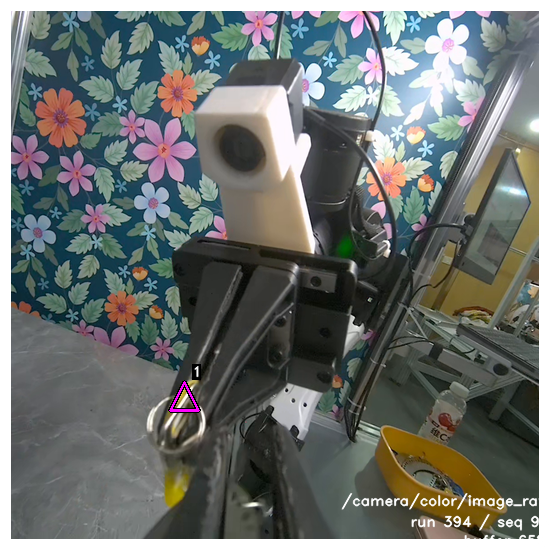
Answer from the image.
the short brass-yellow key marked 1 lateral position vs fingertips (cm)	2 left
